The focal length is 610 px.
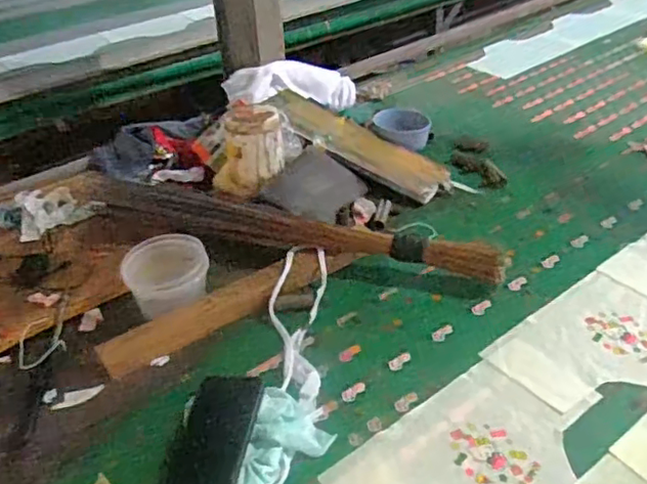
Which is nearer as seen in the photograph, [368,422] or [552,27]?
[368,422]

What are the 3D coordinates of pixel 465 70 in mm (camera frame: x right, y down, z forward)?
(367, -446, 1596)

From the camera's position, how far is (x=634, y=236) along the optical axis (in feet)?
3.198

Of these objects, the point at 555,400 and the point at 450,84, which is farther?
the point at 450,84

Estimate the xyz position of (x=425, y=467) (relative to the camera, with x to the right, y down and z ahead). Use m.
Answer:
(0.108, 0.240, 0.664)

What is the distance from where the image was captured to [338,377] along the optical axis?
0.767m

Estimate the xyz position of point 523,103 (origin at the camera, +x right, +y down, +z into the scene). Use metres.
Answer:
(0.455, -0.315, 1.409)

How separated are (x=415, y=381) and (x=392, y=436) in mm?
90

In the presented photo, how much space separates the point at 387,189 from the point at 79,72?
124.2 cm

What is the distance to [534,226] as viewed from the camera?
1007 mm

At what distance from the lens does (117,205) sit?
103.8 centimetres

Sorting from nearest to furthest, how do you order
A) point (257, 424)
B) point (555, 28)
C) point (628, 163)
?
point (257, 424) → point (628, 163) → point (555, 28)

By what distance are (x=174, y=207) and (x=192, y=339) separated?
0.893 feet

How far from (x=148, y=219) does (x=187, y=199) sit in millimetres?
73

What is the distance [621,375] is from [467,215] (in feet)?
1.220

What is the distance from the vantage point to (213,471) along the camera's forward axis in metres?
0.664

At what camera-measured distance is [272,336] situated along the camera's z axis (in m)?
0.820

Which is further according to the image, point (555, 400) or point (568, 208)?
point (568, 208)

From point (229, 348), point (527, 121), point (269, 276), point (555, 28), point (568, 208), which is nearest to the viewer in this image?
point (229, 348)

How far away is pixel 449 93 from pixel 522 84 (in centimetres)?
18.7

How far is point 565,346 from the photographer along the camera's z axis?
2.593 ft

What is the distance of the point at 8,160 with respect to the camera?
1.796 meters

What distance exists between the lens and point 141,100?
6.207 feet
